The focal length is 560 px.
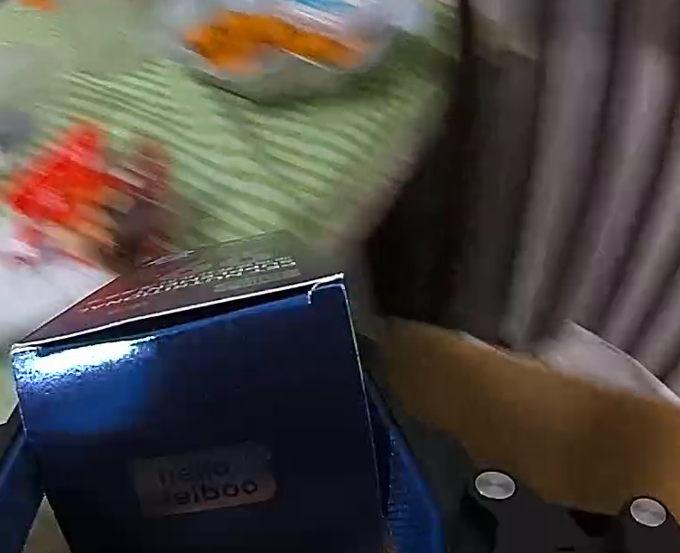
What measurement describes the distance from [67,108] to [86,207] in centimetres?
18.8

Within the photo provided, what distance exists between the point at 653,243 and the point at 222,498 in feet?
1.464

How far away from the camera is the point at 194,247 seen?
29.9cm

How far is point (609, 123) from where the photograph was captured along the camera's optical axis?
0.380 meters

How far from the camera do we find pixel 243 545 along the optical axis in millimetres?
92

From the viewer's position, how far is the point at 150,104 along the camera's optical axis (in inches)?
16.09

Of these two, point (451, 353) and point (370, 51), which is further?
point (370, 51)

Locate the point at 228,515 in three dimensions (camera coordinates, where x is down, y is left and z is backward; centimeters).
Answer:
(4.2, 1.8, -9.0)

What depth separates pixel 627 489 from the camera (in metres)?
0.296

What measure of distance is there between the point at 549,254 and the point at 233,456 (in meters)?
0.460

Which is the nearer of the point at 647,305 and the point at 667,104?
the point at 667,104

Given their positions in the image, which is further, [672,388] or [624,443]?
[672,388]

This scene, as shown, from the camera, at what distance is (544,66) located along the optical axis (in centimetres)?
37.9

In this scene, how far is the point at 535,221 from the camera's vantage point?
476 mm

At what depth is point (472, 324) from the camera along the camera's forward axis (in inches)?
23.64

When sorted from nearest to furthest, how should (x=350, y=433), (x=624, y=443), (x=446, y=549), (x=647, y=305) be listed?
(x=446, y=549)
(x=350, y=433)
(x=624, y=443)
(x=647, y=305)

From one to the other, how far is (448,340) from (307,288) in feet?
0.787

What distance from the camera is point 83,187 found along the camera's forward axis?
0.302m

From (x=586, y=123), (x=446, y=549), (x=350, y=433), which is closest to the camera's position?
(x=446, y=549)

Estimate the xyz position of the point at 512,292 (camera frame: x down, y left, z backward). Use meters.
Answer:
(0.018, -0.175, -0.544)

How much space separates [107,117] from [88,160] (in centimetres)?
11.2

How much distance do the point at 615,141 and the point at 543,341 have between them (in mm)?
227

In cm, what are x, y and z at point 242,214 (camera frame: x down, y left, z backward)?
(-3.5, 5.5, -31.3)
